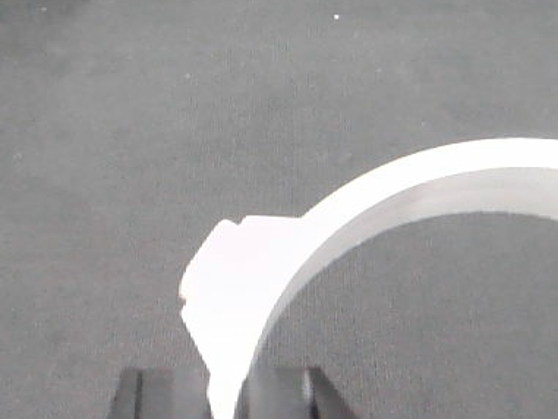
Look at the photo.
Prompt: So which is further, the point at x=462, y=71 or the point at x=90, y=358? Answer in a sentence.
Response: Between the point at x=462, y=71 and the point at x=90, y=358, the object deeper in the scene is the point at x=462, y=71.

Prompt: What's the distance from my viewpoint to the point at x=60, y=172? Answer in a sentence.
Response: The distance from the camera to the point at x=60, y=172 is 22.9 inches.

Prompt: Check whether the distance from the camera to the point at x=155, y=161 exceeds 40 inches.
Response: no

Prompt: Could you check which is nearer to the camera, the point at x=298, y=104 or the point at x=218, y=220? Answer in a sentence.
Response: For the point at x=298, y=104 versus the point at x=218, y=220, closer to the camera is the point at x=218, y=220.

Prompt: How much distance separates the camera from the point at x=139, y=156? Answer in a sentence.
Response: The range from the camera to the point at x=139, y=156 is 23.3 inches.

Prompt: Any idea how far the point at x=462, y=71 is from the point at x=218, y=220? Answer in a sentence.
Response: Measured in 3D, the distance from the point at x=462, y=71 to the point at x=218, y=220 is 10.8 inches.

